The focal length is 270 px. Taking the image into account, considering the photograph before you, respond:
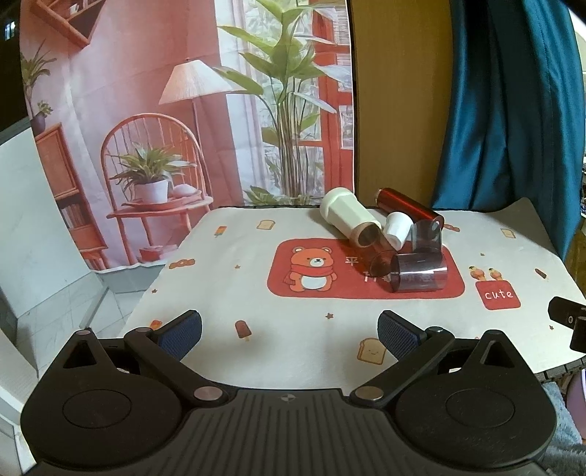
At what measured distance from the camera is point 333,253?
0.57m

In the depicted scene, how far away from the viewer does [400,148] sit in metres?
0.71

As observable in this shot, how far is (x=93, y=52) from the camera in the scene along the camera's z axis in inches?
21.93

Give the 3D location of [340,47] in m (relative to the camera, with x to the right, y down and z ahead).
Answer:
(0.151, -0.600, 0.647)

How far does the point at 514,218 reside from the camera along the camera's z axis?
58.8 centimetres

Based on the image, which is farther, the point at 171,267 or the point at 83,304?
the point at 83,304

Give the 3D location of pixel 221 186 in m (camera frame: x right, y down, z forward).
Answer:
(-0.237, -0.215, 0.920)

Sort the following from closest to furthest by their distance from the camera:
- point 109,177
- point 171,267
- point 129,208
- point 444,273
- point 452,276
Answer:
point 444,273, point 452,276, point 171,267, point 109,177, point 129,208

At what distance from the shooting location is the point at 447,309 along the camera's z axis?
0.41 metres

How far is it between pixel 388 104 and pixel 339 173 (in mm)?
296

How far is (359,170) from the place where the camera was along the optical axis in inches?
34.40

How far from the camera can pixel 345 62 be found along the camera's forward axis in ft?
2.21

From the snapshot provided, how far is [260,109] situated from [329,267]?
21.34 inches

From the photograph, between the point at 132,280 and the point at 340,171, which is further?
the point at 132,280

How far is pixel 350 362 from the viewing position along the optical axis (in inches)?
14.14

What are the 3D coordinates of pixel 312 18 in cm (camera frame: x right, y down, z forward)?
(6.8, -67.4, 58.8)

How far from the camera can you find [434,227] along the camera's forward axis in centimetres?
52.8

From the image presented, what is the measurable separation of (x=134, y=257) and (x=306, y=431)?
1240mm

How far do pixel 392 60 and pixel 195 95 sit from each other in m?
0.59

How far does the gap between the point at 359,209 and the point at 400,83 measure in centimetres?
40.4

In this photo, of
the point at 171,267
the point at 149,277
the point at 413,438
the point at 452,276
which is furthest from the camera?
the point at 149,277

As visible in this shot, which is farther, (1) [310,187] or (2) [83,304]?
(2) [83,304]

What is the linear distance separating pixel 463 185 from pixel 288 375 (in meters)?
0.65
